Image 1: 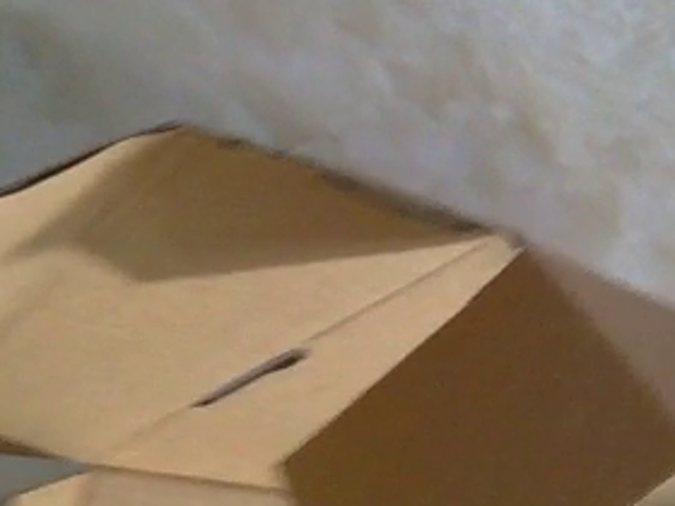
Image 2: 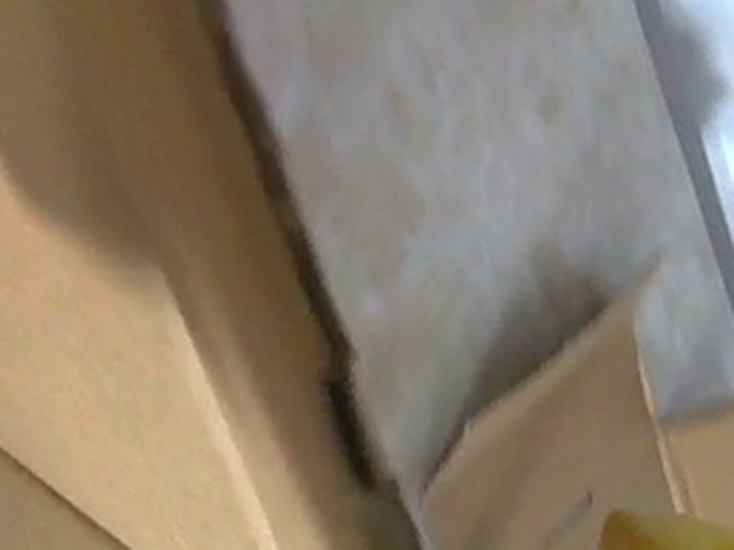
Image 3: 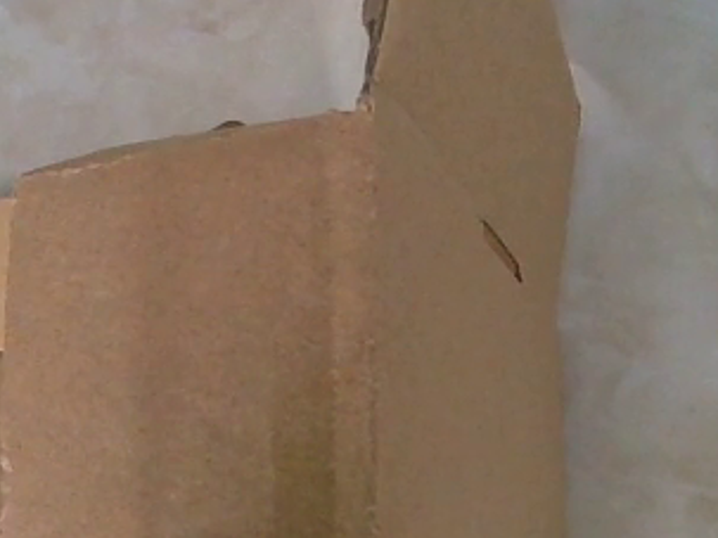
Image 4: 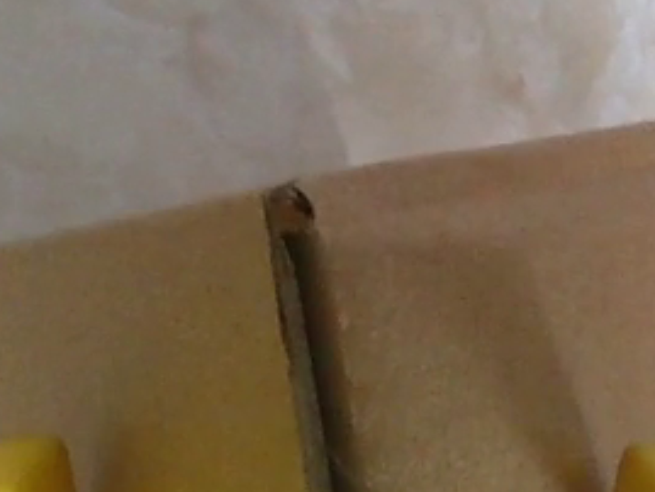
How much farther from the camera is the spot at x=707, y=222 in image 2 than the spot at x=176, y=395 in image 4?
491 millimeters
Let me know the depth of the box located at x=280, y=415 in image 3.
Around 94 millimeters
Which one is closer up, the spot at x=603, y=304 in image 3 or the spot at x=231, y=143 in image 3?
The spot at x=231, y=143 in image 3
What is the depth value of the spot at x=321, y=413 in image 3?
Around 93 millimeters
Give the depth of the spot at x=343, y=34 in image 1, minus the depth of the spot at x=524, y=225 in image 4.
327 millimeters
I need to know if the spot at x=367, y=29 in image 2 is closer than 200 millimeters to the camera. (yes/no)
No
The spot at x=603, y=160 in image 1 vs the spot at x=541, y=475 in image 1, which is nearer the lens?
The spot at x=541, y=475 in image 1
